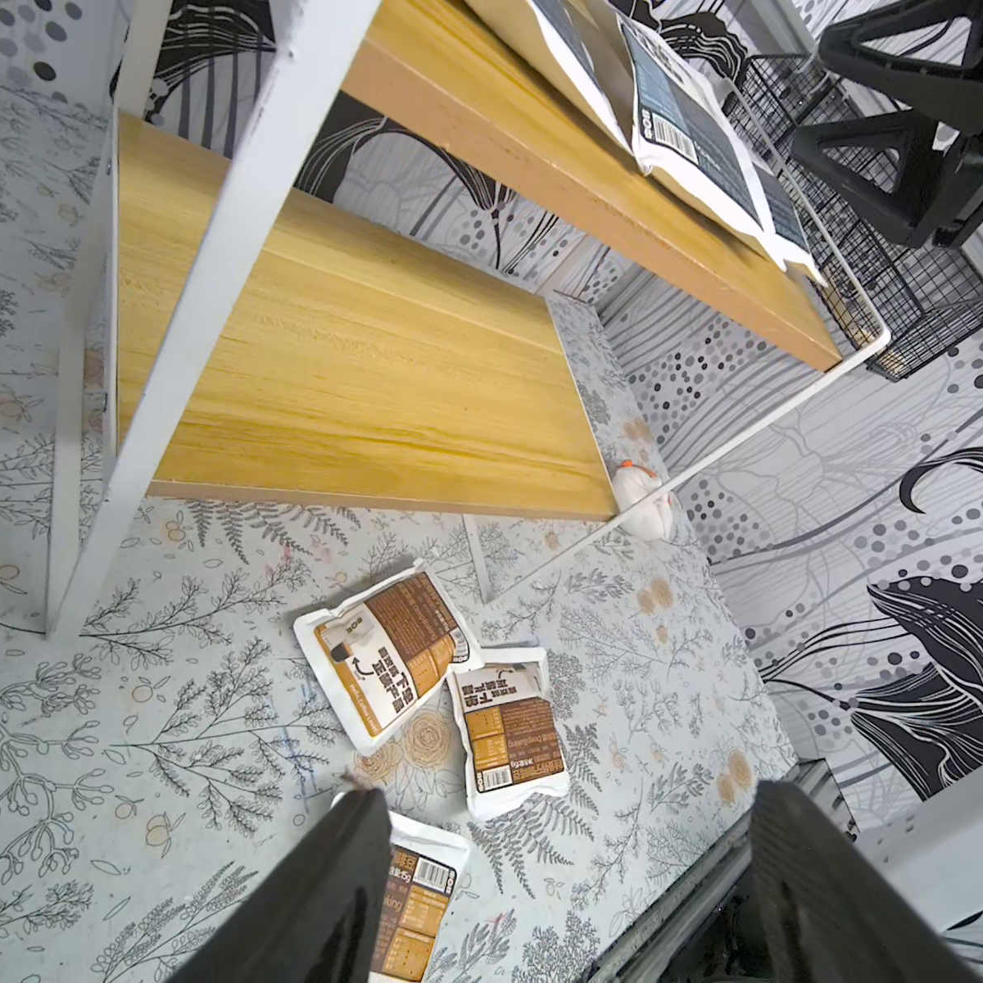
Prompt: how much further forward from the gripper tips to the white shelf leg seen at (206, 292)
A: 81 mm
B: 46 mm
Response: A

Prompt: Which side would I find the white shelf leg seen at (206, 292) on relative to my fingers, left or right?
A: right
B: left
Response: B

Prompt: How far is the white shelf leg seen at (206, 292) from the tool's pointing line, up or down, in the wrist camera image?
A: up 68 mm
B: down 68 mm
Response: A

